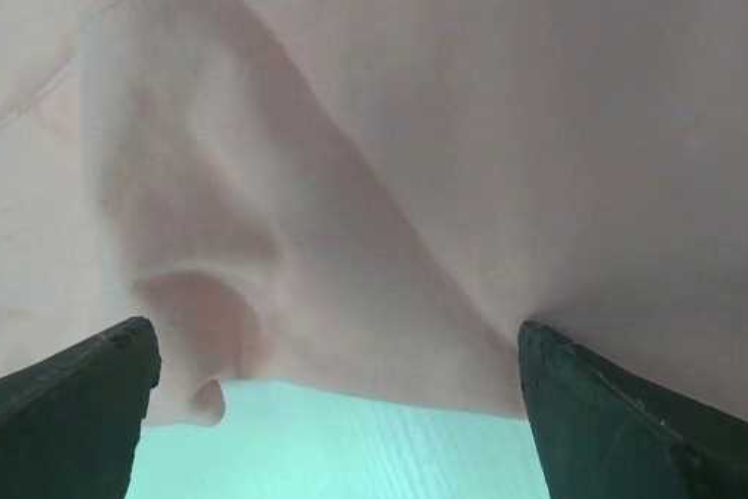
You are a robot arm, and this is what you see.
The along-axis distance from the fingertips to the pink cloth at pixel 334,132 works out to 29mm.
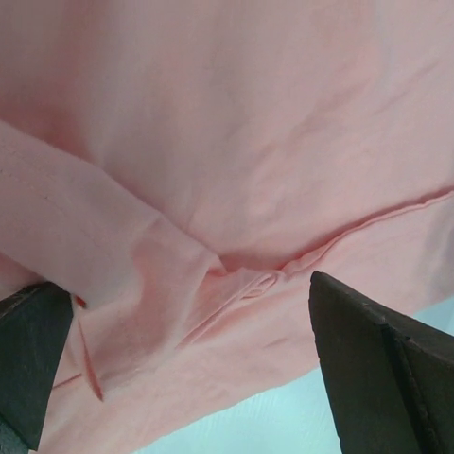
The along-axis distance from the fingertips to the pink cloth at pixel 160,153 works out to 46mm.
